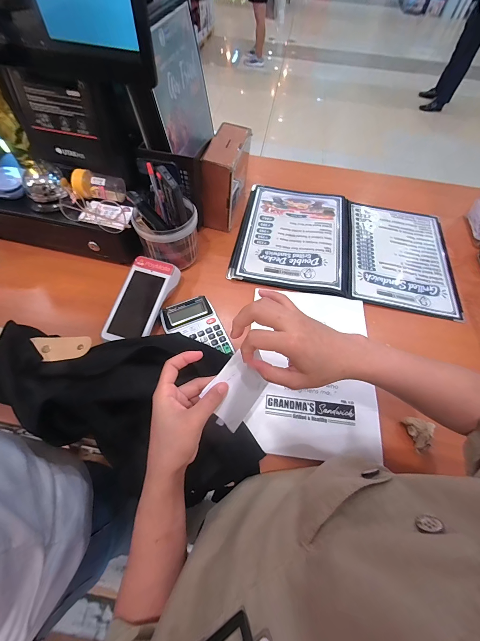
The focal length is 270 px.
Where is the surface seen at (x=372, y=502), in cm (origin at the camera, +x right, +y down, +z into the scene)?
(11.4, 15.6, 23.2)

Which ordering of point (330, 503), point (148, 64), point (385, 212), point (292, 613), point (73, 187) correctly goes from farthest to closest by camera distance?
point (385, 212), point (73, 187), point (148, 64), point (330, 503), point (292, 613)

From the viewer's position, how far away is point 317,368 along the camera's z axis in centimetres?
25.6

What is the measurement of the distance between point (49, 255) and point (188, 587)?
58.8cm

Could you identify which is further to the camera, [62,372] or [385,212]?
[385,212]

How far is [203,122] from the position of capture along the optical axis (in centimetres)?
59.4

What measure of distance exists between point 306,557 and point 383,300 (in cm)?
47.3

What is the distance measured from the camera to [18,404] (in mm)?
354

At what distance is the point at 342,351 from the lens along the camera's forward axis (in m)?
0.27

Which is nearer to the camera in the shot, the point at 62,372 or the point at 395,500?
the point at 395,500

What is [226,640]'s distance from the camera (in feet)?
0.56

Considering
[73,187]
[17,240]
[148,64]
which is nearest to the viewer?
[148,64]

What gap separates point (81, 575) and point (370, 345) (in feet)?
1.73

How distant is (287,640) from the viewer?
15.8 centimetres

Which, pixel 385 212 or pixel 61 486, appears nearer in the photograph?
pixel 61 486

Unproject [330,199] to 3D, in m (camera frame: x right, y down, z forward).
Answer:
(0.227, -0.304, 0.680)

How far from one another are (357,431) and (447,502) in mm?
192

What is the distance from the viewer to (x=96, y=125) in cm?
45.5

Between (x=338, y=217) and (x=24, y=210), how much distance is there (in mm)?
650

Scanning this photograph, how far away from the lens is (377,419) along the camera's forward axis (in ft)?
1.36

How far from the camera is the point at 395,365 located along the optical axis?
0.28 m

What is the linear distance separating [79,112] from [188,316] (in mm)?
378

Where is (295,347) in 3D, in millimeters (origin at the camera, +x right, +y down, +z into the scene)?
(52, 25, 250)
